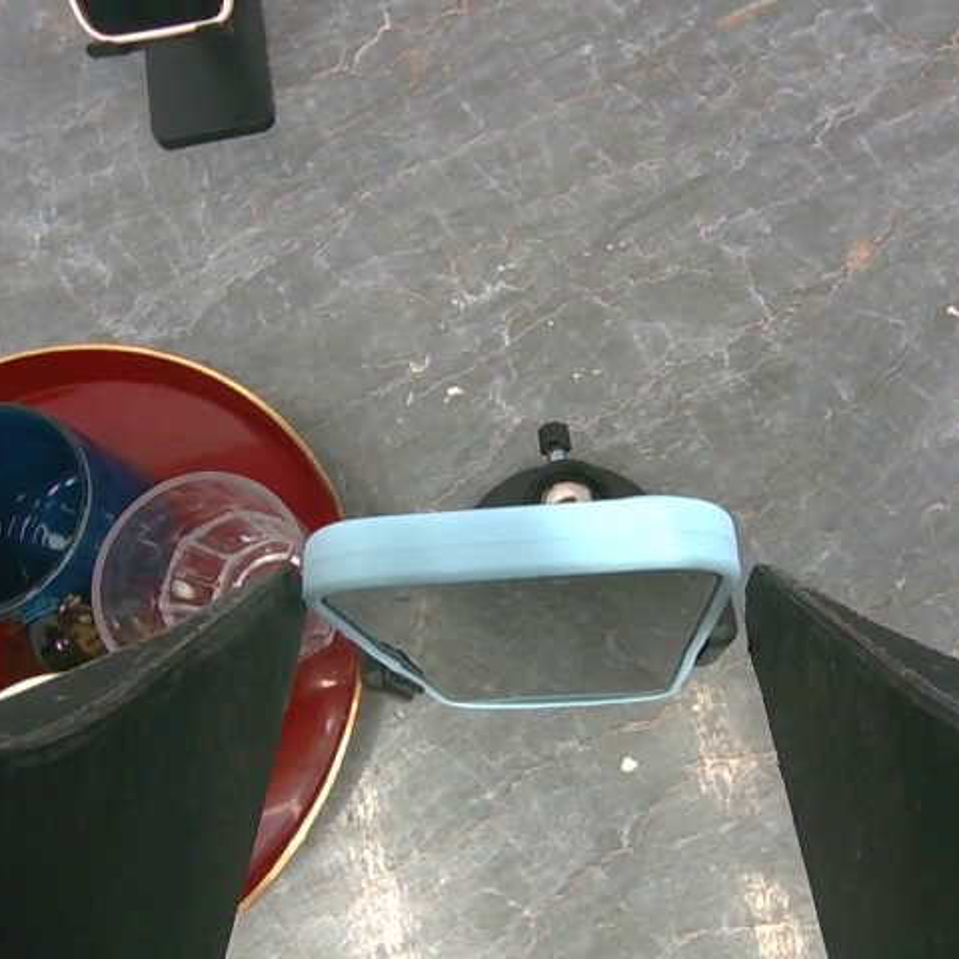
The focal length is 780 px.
Q1. find the forward offset of the blue cup from the fingertips along the gripper's pointing direction
A: 26.8 cm
B: 15.2 cm
C: 47.4 cm
D: 8.6 cm
A1. B

Q2. Lateral offset, tool tip to the blue cup?
A: 24.5 cm right
B: 24.5 cm left
A2. B

Q3. For alignment with the black phone stand @ <210, 90>, what lateral step should the arm take?
A: 18.5 cm left
B: 18.5 cm right
A3. A

Q4. What's the depth of the black phone stand @ <210, 90> in this frame?
A: 45.3 cm
B: 9.4 cm
C: 99.2 cm
D: 20.7 cm
A4. A

